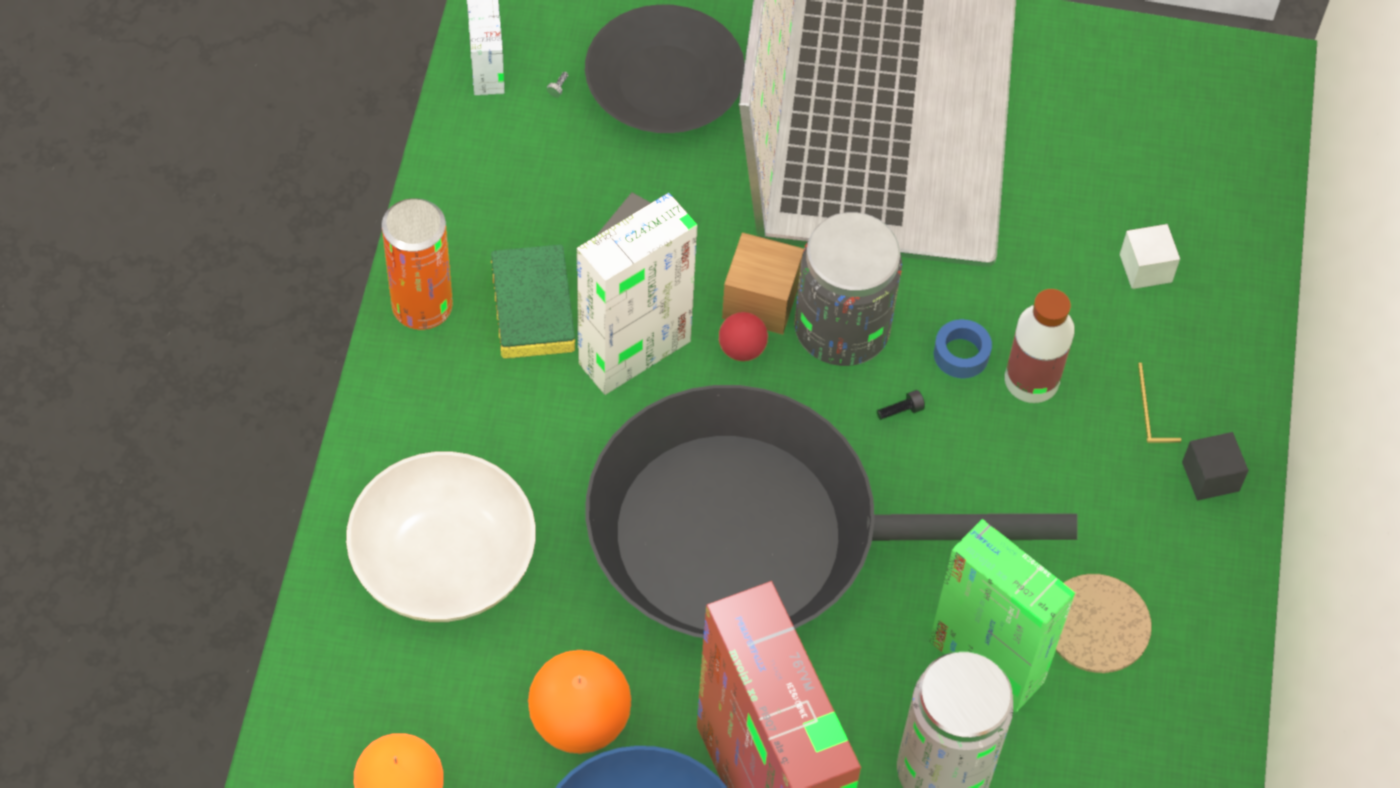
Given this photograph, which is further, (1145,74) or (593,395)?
(1145,74)

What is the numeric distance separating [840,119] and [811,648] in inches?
20.86

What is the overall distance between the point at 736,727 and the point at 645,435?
13.51 inches

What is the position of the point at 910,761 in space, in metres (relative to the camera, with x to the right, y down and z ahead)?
(0.165, 0.287, 2.093)

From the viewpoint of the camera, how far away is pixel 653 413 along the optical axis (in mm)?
2268

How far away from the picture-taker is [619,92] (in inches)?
97.57

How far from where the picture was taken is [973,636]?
7.032 feet

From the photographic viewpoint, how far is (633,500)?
2.27 metres

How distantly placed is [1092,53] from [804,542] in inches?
23.46

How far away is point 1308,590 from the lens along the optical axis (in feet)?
6.92

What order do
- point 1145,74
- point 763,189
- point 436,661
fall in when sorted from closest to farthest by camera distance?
point 436,661 → point 763,189 → point 1145,74

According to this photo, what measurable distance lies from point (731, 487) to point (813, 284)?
18.6cm

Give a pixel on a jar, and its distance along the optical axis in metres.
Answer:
[956,723], 2.010 metres

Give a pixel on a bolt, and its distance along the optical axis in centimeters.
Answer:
(556, 86), 246.9 centimeters

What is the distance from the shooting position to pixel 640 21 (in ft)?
8.22

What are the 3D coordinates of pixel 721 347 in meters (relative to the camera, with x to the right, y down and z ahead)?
(0.019, -0.040, 2.327)

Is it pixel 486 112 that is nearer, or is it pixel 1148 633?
pixel 1148 633

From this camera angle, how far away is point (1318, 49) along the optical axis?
8.297 feet

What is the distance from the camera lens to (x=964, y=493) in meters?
2.28
